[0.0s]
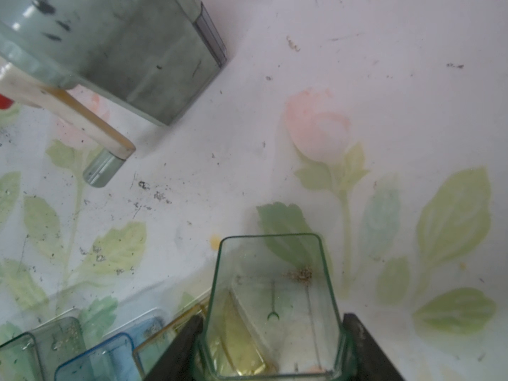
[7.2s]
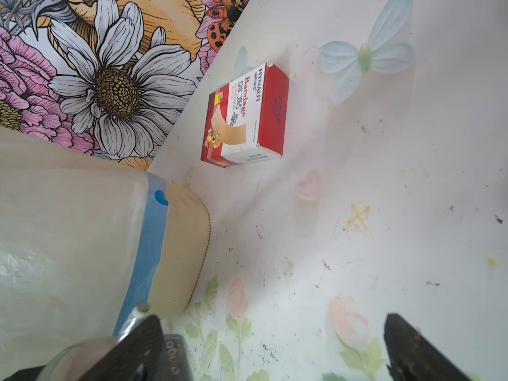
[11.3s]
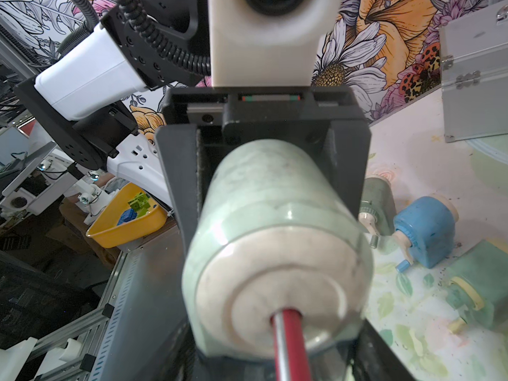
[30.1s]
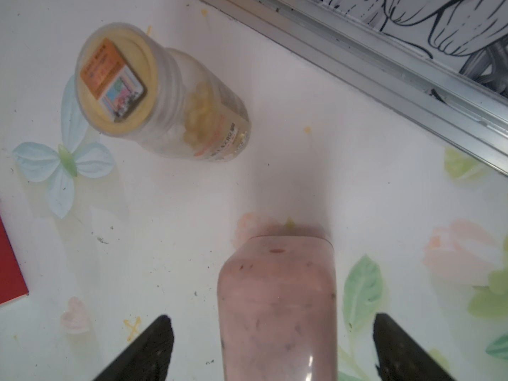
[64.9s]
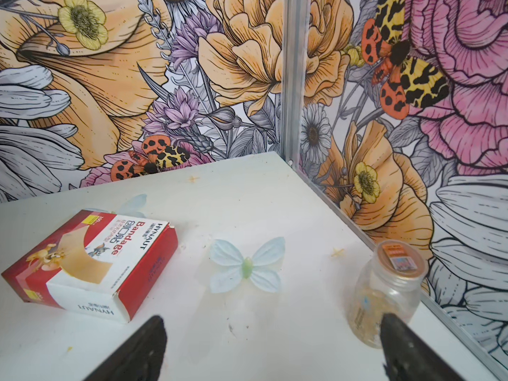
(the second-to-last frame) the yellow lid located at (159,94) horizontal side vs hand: left
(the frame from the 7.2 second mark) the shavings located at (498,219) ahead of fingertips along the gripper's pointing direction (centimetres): 7.4
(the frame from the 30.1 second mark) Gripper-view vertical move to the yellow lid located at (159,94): up
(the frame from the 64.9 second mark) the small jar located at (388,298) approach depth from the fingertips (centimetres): 7.6
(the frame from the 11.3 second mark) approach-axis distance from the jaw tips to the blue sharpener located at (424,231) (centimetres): 19.8
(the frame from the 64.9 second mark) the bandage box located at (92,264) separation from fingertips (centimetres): 25.1
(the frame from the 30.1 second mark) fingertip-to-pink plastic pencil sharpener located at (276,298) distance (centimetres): 0.9
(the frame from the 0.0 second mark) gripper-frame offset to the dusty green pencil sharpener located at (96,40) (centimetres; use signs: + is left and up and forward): [+6.4, +9.4, +3.5]
